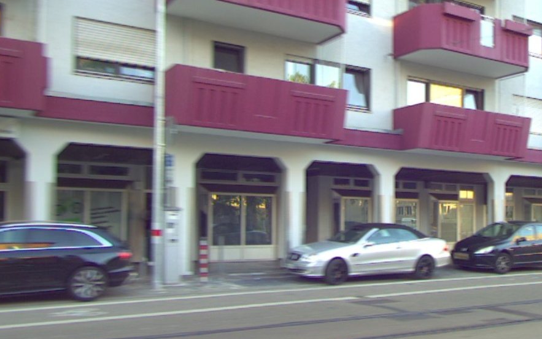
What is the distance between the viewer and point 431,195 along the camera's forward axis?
944 inches

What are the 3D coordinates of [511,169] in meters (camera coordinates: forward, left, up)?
(20.95, -8.61, 0.03)

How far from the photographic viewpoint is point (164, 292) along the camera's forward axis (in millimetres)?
12595

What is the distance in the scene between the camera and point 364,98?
18127 mm

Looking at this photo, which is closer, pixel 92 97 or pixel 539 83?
pixel 92 97

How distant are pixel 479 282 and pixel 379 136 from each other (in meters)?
5.70

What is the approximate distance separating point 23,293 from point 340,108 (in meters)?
8.55

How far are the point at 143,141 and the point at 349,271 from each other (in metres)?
5.80

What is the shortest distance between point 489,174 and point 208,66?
34.7ft

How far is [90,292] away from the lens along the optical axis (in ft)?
38.9

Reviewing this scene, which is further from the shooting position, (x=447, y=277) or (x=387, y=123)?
(x=387, y=123)

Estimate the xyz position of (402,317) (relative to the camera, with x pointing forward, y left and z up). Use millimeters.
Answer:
(8718, -1962, -2110)

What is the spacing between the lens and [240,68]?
16271 mm

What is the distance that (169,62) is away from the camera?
1389 cm

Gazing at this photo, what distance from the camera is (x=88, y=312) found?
9801mm

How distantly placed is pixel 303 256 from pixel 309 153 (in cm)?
347

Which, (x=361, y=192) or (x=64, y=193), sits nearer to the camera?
(x=64, y=193)

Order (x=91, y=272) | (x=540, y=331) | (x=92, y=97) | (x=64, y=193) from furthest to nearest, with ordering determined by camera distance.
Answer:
1. (x=64, y=193)
2. (x=92, y=97)
3. (x=91, y=272)
4. (x=540, y=331)

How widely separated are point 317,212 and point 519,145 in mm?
7288

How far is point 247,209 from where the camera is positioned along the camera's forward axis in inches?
792

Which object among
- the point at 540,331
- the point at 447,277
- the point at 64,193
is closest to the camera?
the point at 540,331

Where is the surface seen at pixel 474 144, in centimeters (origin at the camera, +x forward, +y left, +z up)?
(1836, -634, 75)

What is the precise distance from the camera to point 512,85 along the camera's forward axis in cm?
2121
